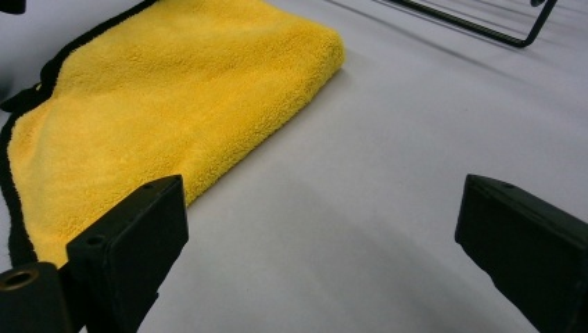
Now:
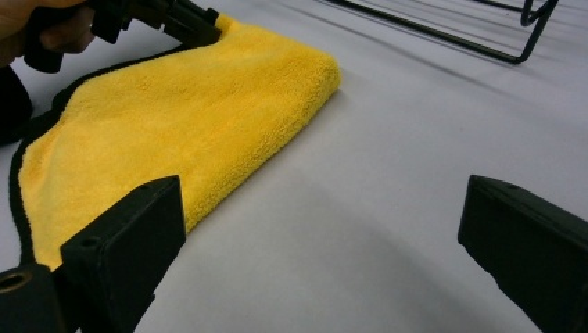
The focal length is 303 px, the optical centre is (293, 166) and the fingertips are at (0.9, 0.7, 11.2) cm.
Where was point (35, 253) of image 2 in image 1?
[26, 225]
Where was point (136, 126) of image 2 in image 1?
[132, 100]
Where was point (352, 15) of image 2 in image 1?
out of view
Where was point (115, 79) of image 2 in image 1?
[103, 50]
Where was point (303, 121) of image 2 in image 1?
[305, 97]
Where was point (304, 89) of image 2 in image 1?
[308, 65]
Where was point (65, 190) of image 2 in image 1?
[58, 162]
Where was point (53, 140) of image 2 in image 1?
[44, 114]
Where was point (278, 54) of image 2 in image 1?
[280, 28]
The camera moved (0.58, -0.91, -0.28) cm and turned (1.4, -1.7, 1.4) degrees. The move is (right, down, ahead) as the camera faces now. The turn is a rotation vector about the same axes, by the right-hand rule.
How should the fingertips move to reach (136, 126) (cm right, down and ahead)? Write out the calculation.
Match in image 1: (132, 100)
Lens distortion: small
With the camera's turn undone = (132, 100) rotated by (-1.4, 1.7, -1.4) degrees = (143, 112)
Disparity in y = 112 - 126 = -14 px
Pixels from centre = 112 - 166 = -54 px
Depth = (focal length × move down - pixels from centre × move ahead) / disparity = (303 × (-0.91) - (-54) × (-0.28)) / (-14) = (-275.73 - 15.12) / (-14) = -290.85 / (-14) = 20.8 cm
Right of the camera = (x - centre x) × depth / focal length = (136 - 293) × 20.8 / 303 = -10.8 cm
Down from the camera = (y - centre y) × depth / focal length = (126 - 166) × 20.8 / 303 = -2.7 cm
From the fingertips = (right, down, depth) - fingertips = (-10.8, -2.7, 20.8) - (0.9, 0.7, 11.2) = (-11.7, -3.4, 9.6) cm
If I closed now, would that point be between the fingertips? no
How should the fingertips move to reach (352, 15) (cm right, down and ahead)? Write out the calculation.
Match in image 1: out of view, so can't triangulate
Depth by eye ≈ 24.9 cm
Right of the camera = (x - centre x) × depth / focal length = (352 - 293) × 24.9 / 303 = 4.8 cm
Down from the camera = (y - centre y) × depth / focal length = (15 - 166) × 24.9 / 303 = -12.4 cm
From the fingertips = (right, down, depth) - fingertips = (4.8, -12.4, 24.9) - (0.9, 0.7, 11.2) = (3.9, -13.1, 13.7) cm
If I closed now, would that point be between the fingertips? no
